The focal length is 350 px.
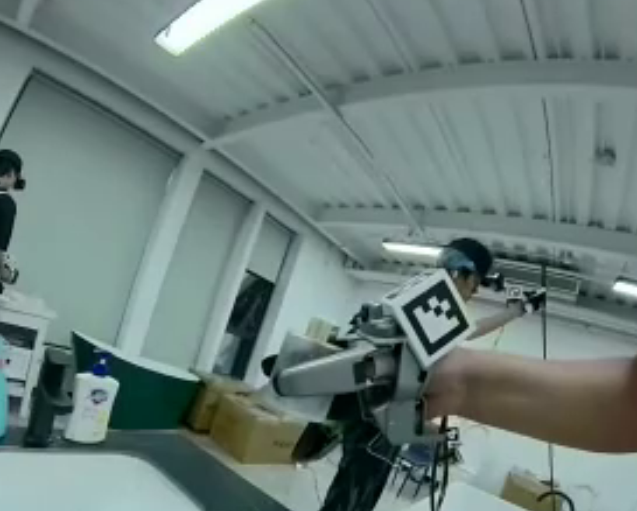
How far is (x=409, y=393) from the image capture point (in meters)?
0.295

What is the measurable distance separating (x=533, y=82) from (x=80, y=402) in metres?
2.372

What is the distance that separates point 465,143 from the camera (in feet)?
9.085

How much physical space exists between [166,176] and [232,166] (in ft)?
2.493

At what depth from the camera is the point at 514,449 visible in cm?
356.0

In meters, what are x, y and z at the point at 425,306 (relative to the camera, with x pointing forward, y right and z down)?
(0.309, 0.095, 0.042)

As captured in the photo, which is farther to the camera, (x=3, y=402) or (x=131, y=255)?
(x=131, y=255)

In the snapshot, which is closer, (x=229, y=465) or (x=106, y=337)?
(x=229, y=465)

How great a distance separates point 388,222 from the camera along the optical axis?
13.472ft

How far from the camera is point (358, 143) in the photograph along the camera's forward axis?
2849 millimetres

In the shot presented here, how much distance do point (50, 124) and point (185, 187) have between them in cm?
140.1

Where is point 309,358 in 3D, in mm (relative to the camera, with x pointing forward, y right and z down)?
(312, -7, 92)

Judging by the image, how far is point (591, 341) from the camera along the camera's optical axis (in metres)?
3.734

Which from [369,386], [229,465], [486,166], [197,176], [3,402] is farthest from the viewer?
[197,176]

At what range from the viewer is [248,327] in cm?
456.1

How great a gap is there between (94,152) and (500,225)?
150.88 inches

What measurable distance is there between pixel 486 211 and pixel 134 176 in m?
3.429

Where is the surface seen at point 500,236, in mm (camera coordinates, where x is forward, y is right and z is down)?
(3439, 1777, -247)

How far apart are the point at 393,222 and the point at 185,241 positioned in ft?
7.457

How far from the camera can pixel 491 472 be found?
3543mm

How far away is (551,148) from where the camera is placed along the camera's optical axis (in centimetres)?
236.5

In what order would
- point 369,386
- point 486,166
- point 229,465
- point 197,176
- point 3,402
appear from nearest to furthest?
point 369,386 < point 3,402 < point 229,465 < point 486,166 < point 197,176

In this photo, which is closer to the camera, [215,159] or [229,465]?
[229,465]
